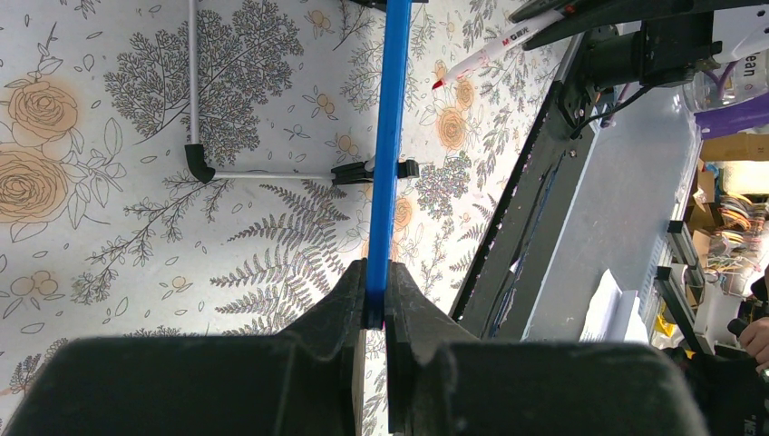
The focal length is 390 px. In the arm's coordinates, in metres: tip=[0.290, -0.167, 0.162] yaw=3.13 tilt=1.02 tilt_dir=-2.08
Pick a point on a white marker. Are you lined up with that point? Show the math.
White marker: at (530, 26)
Spot straight below the gripper: (248, 245)
Offset right in the image ≈ 0.106 m
Offset up in the image ≈ 0.125 m
Image right, in the arm's axes = (cos(yaw), sin(yaw)) = (cos(3.13), sin(3.13)) = (-1.000, 0.012)
Image up, in the arm's axes = (-sin(yaw), cos(yaw)) = (-0.012, -1.000)
Move = offset right × image right + offset up × image up = 0.106 × (-1.000, 0.012) + 0.125 × (-0.012, -1.000) = (-0.107, -0.124) m
Target = tip + move = (0.290, -0.167) + (-0.107, -0.124) = (0.183, -0.291) m
Length of the move = √((-0.107)² + (-0.124)²) = 0.164 m
Lined up (within 0.02 m)? 0.164 ≥ 0.02, so no
